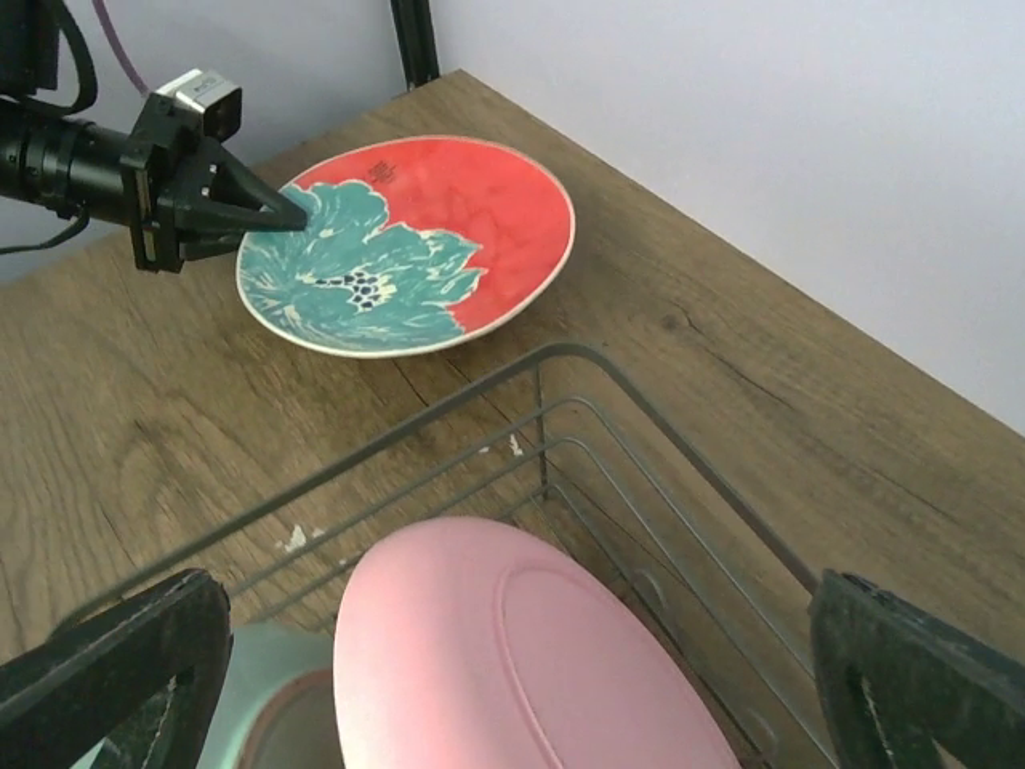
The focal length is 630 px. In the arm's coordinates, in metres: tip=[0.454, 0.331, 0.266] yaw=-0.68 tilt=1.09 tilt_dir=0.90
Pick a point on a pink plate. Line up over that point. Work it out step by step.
Pink plate: pixel (513, 657)
Where the gripper would land: (529, 711)
Offset right in the image ~ -0.005 m
Offset up in the image ~ 0.015 m
Image right, in the arm's axes = (cos(yaw), sin(yaw)) = (cos(-0.68), sin(-0.68)) = (0.778, -0.629)
Image up, in the arm's axes = (-sin(yaw), cos(yaw)) = (0.629, 0.778)
Move = offset right * image right + offset up * image up = -0.005 * (0.778, -0.629) + 0.015 * (0.629, 0.778) = (0.006, 0.015) m
New position = tip + move = (0.454, 0.331) + (0.006, 0.015) = (0.460, 0.346) m
Length of the move = sqrt(0.006**2 + 0.015**2) = 0.016 m
Lined up before moving (within 0.02 m)? 0.016 < 0.02, so yes
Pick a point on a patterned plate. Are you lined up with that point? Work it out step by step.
Patterned plate: pixel (409, 241)
Where the gripper would land: (529, 711)
Offset right in the image ~ -0.079 m
Offset up in the image ~ 0.301 m
Image right, in the arm's axes = (cos(yaw), sin(yaw)) = (cos(-0.68), sin(-0.68)) = (0.778, -0.629)
Image up, in the arm's axes = (-sin(yaw), cos(yaw)) = (0.629, 0.778)
Move = offset right * image right + offset up * image up = -0.079 * (0.778, -0.629) + 0.301 * (0.629, 0.778) = (0.128, 0.284) m
New position = tip + move = (0.454, 0.331) + (0.128, 0.284) = (0.582, 0.615) m
Length of the move = sqrt(0.128**2 + 0.284**2) = 0.312 m
Lined up (within 0.02 m)? 0.312 >= 0.02, so no
